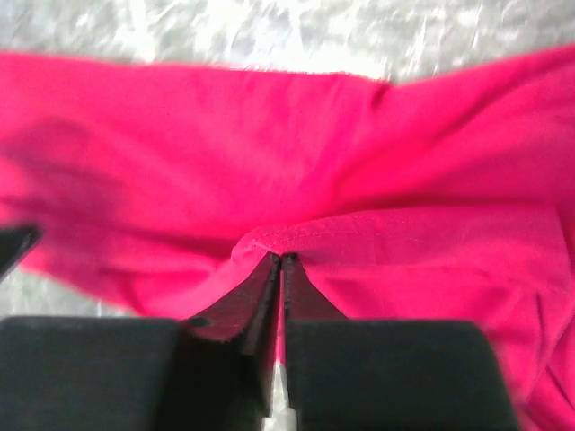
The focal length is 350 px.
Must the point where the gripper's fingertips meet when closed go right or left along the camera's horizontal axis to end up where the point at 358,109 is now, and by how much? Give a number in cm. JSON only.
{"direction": "right", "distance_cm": 3.9}

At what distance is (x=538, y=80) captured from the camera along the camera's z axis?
15.4 cm

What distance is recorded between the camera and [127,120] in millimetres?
248

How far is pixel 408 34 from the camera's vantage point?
0.173 metres

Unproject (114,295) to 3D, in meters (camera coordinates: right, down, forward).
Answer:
(-0.164, 0.075, 0.320)

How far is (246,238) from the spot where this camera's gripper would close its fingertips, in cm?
9.5

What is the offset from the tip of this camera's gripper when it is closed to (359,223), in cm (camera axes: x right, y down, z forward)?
(4.1, -1.3, 4.6)

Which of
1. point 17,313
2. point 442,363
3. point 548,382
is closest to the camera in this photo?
point 442,363

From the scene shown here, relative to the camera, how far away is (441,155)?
17.8cm

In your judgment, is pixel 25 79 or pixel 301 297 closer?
pixel 301 297

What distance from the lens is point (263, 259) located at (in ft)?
0.416

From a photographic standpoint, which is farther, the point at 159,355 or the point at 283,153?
the point at 283,153

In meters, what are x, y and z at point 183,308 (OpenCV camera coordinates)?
(-0.091, 0.078, 0.289)

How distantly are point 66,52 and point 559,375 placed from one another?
15.14 inches

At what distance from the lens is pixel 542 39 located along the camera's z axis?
0.507 feet

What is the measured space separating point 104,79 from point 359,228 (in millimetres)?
205

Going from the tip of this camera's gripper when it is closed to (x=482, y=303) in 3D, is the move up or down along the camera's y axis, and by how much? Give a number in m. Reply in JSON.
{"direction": "down", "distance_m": 0.031}

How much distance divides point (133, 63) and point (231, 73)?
80mm

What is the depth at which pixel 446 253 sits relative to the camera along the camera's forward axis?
0.185m

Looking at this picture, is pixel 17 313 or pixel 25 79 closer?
pixel 25 79

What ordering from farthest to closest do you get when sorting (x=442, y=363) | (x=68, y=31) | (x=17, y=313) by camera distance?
(x=17, y=313) > (x=68, y=31) > (x=442, y=363)

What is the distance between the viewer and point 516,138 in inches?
6.41

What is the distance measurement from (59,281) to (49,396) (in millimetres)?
397

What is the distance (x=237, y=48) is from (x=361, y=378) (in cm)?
21.5

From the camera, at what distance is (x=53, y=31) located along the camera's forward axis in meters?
0.259

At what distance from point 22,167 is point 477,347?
391 mm

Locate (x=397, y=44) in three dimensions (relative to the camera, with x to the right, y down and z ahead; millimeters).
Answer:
(52, -85, 177)
